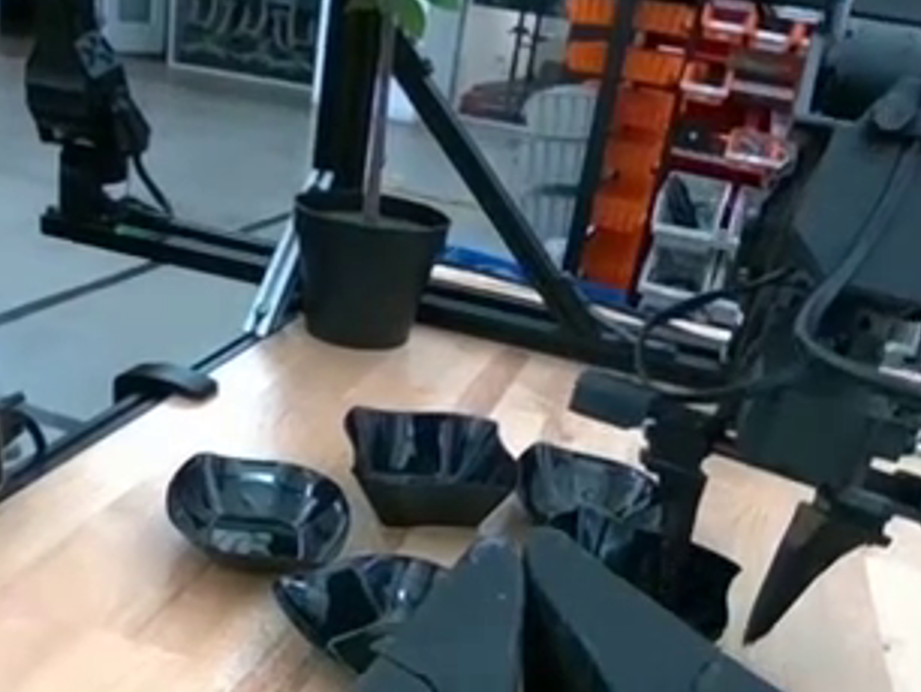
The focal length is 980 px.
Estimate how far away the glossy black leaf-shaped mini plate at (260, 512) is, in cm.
45.3
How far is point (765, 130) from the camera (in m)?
2.751
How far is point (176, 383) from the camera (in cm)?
62.9
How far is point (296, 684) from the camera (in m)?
0.380
